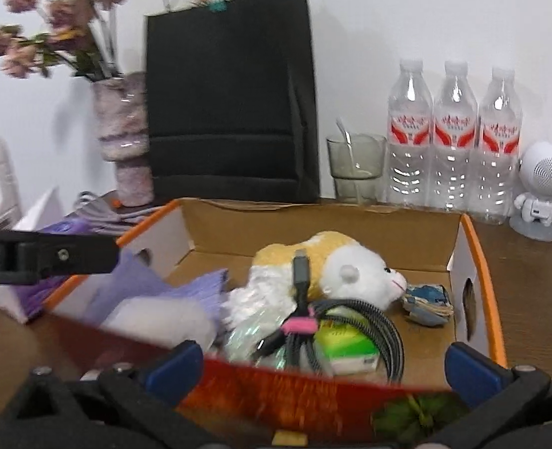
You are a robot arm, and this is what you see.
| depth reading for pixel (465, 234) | 0.313 metres |
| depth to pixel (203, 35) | 0.480 metres |
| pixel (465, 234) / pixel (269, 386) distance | 0.232 metres |
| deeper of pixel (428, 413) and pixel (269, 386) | pixel (269, 386) |
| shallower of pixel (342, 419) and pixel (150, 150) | pixel (342, 419) |
